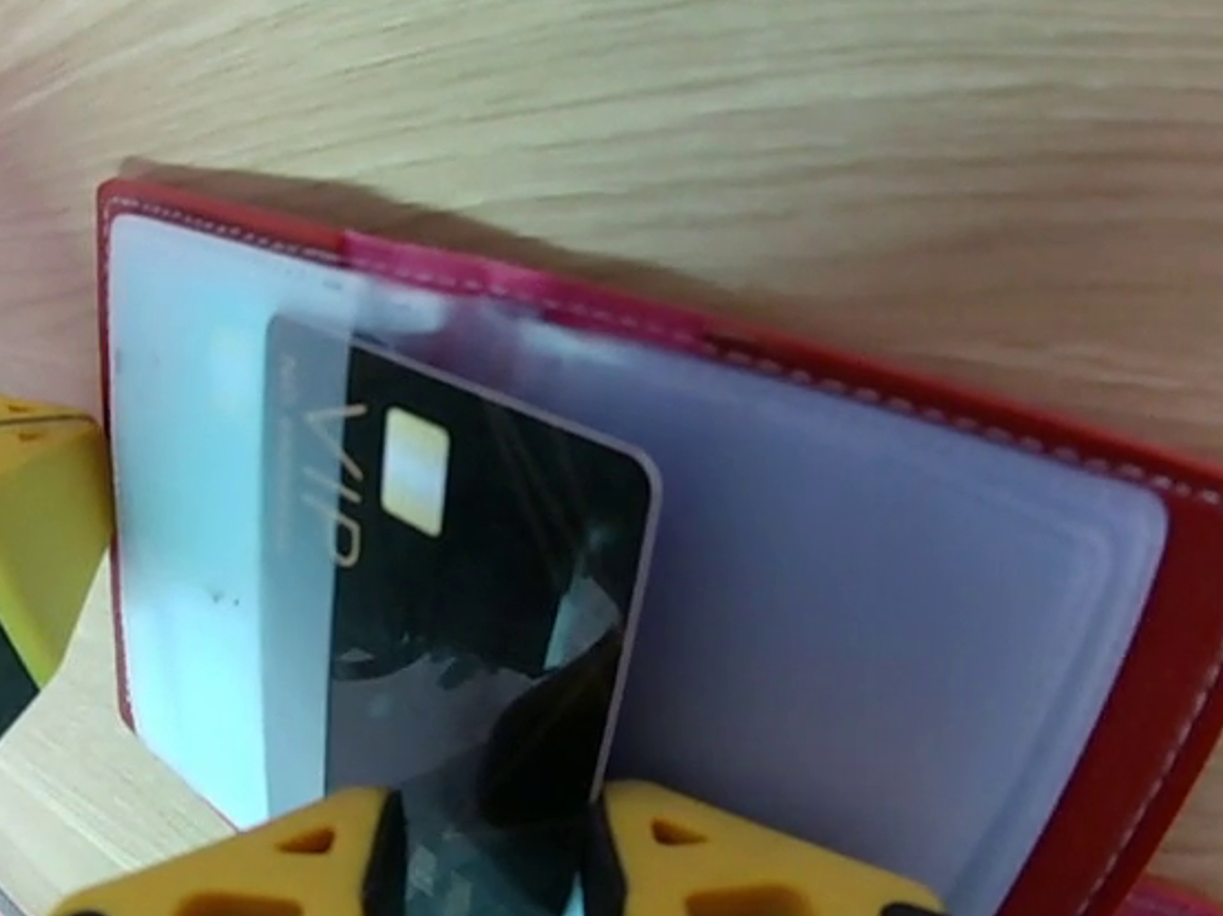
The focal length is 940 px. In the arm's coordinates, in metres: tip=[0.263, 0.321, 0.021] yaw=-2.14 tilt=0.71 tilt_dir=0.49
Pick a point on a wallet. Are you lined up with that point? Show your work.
Wallet: pixel (1204, 554)
Where the gripper would land if lowered vertically: (503, 821)
Error right in the picture ≈ 0.061 m
Error up in the picture ≈ 0.038 m
Picture right, in the arm's axes = (cos(yaw), sin(yaw)) = (cos(-2.14), sin(-2.14)) = (-0.539, -0.842)
Picture up, in the arm's axes = (-sin(yaw), cos(yaw)) = (0.842, -0.539)
Move = error right × picture right + error up × picture up = 0.061 × (-0.539, -0.842) + 0.038 × (0.842, -0.539) = (-0.001, -0.072) m
Goal = tip + move = (0.263, 0.321) + (-0.001, -0.072) = (0.262, 0.249) m
Distance to move = √((-0.001)² + (-0.072)²) = 0.072 m
Lined up (within 0.02 m)? 0.072 ≥ 0.02, so no
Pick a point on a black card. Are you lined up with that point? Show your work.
Black card: pixel (472, 596)
Where the gripper would land if lowered vertically: (503, 821)
Error right in the picture ≈ -0.005 m
Error up in the picture ≈ 0.026 m
Picture right, in the arm's axes = (cos(yaw), sin(yaw)) = (cos(-2.14), sin(-2.14)) = (-0.539, -0.842)
Picture up, in the arm's axes = (-sin(yaw), cos(yaw)) = (0.842, -0.539)
Move = error right × picture right + error up × picture up = -0.005 × (-0.539, -0.842) + 0.026 × (0.842, -0.539) = (0.025, -0.010) m
Goal = tip + move = (0.263, 0.321) + (0.025, -0.010) = (0.288, 0.311) m
Distance to move = √(0.025² + (-0.010)²) = 0.027 m
Lined up (within 0.02 m)? 0.027 ≥ 0.02, so no
